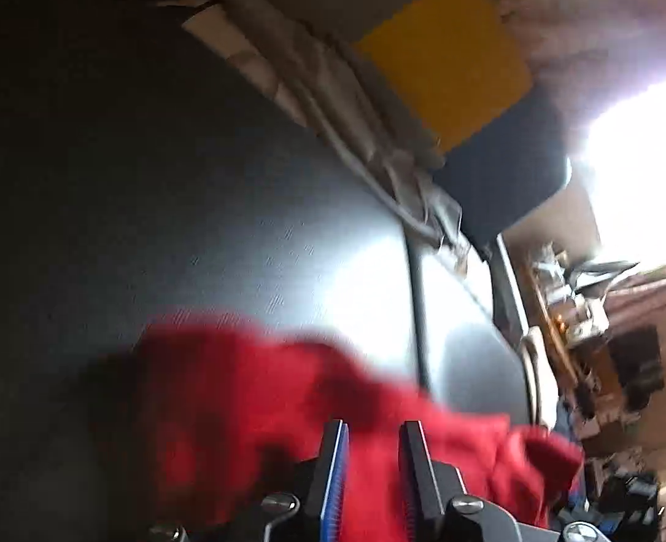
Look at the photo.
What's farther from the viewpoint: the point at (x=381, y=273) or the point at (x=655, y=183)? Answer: The point at (x=655, y=183)
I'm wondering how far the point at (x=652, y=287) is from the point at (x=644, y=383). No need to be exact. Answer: 1.22 metres
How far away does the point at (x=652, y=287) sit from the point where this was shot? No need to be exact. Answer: 1.37 metres
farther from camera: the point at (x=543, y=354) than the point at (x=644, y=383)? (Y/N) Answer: N
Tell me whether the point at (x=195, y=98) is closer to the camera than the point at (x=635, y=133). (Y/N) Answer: Y
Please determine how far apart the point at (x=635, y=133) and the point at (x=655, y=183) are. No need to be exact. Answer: 0.32 metres
